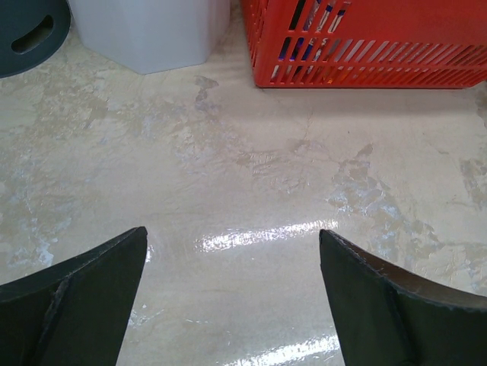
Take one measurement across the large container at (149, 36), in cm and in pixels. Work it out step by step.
Real span ~ 18.2 cm
Edges: (80, 36), (221, 36)
Span in the image = 221 - 80 = 141 px
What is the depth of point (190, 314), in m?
0.312
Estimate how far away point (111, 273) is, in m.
0.108
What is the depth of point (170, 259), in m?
0.326
